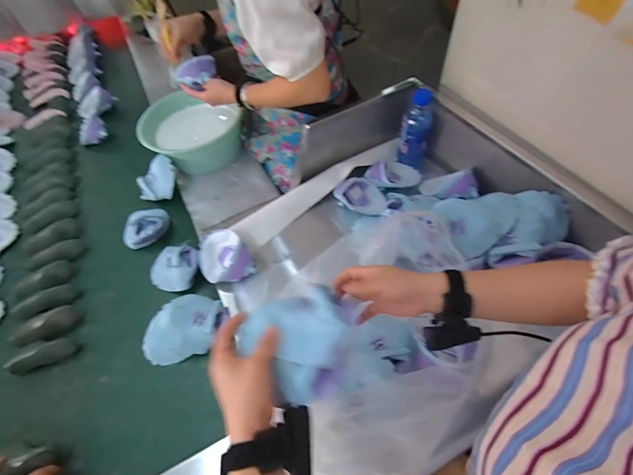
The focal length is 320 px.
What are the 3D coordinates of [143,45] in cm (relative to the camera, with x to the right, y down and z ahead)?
(-93.7, -104.1, 175.0)

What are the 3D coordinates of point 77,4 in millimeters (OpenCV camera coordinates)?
(-1261, -1230, 1710)

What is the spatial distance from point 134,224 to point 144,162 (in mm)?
390

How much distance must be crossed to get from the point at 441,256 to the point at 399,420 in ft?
1.004

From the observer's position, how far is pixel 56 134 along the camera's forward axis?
1.202 meters

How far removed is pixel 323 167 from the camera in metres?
0.943

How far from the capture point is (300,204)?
85.5cm

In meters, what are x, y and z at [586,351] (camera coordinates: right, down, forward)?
(0.228, 0.096, 0.273)

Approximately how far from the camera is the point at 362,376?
0.560m

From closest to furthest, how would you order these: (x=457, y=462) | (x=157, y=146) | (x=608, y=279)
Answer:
1. (x=608, y=279)
2. (x=457, y=462)
3. (x=157, y=146)

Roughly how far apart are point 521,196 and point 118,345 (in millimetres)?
920

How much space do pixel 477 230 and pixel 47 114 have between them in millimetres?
1556

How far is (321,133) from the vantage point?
82.0 cm

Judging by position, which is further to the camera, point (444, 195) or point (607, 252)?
point (444, 195)

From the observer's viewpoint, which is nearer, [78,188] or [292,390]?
[292,390]

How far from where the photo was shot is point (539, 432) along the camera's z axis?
0.833 feet

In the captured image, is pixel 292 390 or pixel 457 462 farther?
pixel 457 462

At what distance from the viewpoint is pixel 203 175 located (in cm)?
97.6

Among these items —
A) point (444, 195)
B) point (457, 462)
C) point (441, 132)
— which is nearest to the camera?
point (457, 462)

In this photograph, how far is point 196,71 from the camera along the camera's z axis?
2.729 feet

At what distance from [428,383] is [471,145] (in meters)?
0.625

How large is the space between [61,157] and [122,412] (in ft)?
2.964

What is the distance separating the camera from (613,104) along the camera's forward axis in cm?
47.8
